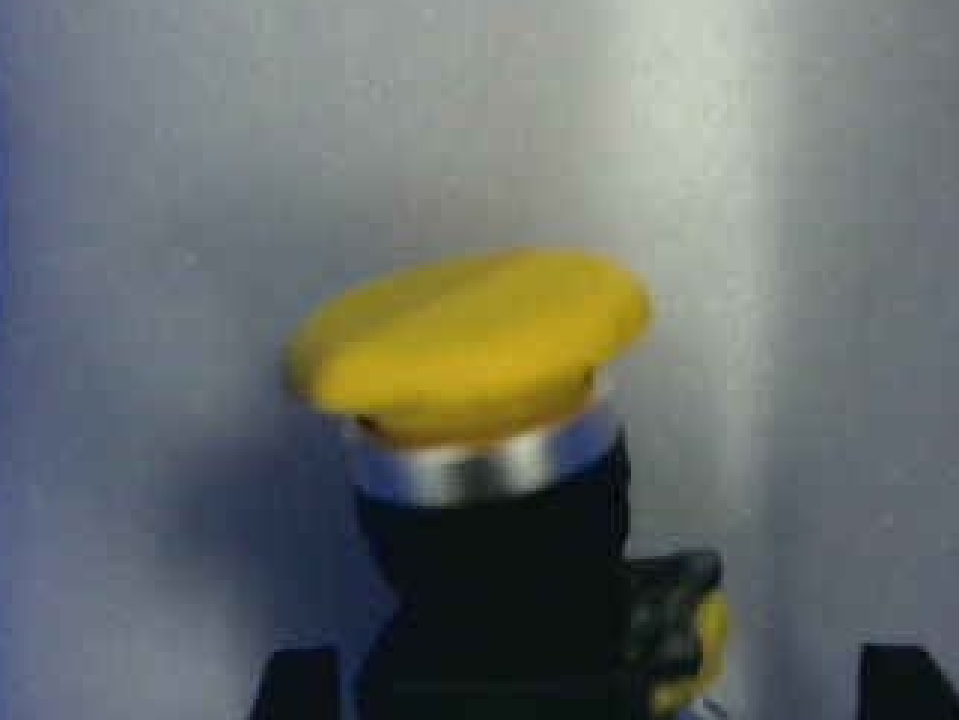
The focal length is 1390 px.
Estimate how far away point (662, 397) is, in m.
0.170
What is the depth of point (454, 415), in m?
0.138
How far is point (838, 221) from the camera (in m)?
0.164
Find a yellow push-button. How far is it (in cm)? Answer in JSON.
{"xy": [483, 343], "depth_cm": 13.9}
